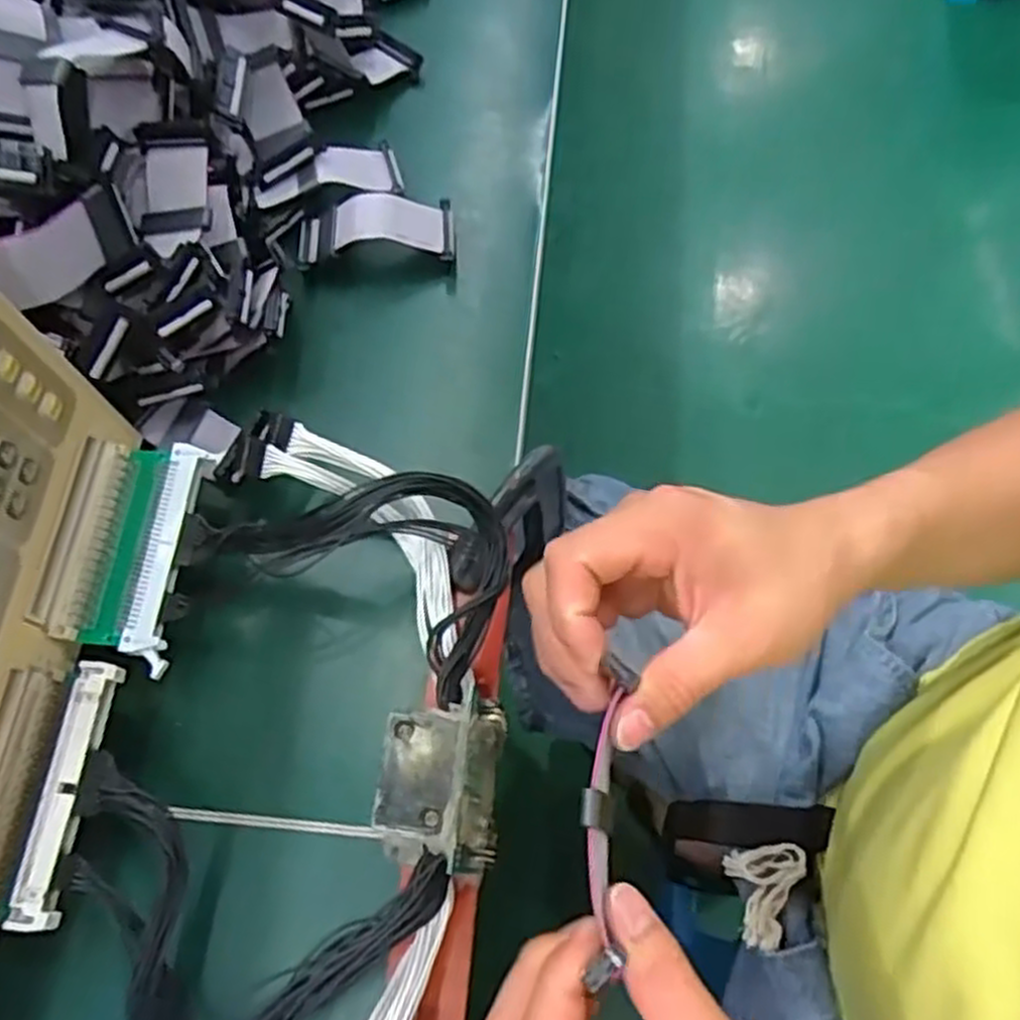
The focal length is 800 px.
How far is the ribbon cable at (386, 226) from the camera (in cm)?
46.2
